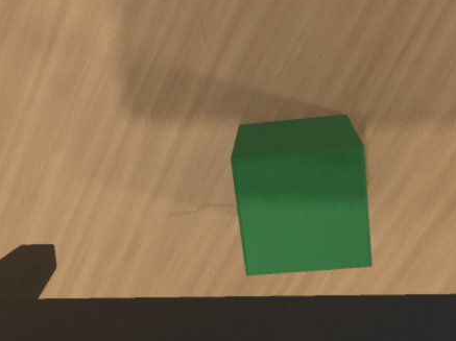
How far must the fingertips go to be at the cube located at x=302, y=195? About 27 millimetres.
